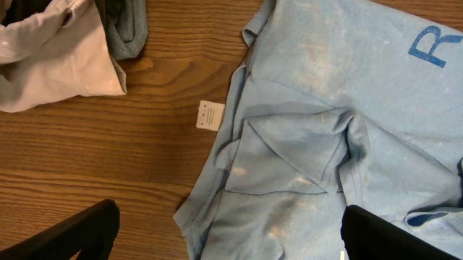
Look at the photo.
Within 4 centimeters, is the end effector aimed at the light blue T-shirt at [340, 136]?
no
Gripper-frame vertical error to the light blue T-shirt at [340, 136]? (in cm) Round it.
down 2 centimeters
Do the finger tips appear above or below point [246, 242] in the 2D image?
above
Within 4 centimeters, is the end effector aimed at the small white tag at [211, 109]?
yes
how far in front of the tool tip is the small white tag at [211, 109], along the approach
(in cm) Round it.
14 centimeters
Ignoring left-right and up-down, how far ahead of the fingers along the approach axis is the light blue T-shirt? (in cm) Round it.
11 centimeters
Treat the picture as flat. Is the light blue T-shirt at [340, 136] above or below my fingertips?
above
